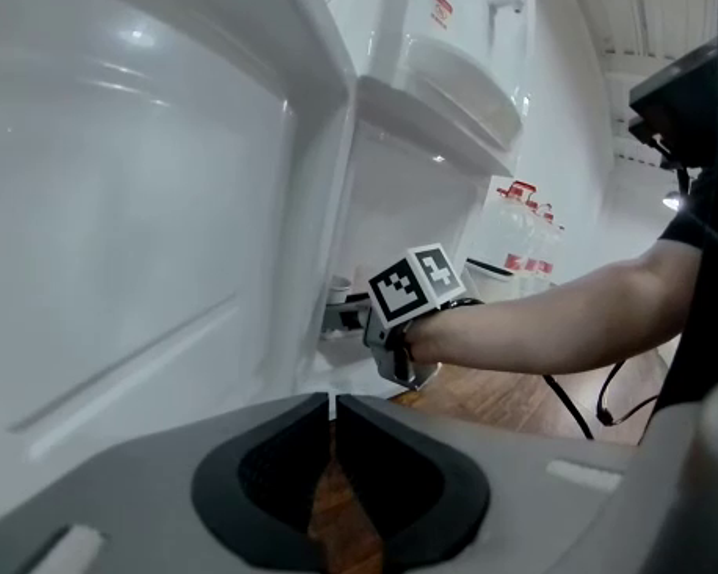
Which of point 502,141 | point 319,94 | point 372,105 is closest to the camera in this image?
point 319,94

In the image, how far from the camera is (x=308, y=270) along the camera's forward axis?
0.201m

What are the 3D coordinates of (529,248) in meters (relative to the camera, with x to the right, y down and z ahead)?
(0.741, -0.161, 0.918)

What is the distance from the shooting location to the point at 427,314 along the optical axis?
24.0 centimetres

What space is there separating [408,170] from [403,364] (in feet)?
0.788

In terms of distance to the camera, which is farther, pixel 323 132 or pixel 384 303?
pixel 384 303

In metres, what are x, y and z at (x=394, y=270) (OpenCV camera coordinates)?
(0.035, -0.016, 0.235)

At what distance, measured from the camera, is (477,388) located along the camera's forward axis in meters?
0.490

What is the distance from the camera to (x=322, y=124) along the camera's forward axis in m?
0.153

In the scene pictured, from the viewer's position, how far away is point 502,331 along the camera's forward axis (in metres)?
0.211

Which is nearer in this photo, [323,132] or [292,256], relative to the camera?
[323,132]

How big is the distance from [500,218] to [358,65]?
3.212ft

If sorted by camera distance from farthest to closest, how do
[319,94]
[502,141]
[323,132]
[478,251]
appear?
[478,251]
[502,141]
[323,132]
[319,94]

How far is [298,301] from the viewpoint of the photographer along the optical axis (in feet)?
0.691

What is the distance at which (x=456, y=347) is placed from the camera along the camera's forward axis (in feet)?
0.759

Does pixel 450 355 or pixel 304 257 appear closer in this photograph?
pixel 304 257

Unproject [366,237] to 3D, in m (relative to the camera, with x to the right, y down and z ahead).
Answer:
(0.013, -0.088, 0.415)

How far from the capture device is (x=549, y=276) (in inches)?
50.30

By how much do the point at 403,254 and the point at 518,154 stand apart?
28.2cm

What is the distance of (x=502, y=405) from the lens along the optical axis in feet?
1.497

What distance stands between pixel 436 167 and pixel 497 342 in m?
0.234

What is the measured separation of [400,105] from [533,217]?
1058 millimetres

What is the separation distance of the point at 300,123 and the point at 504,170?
0.318 m
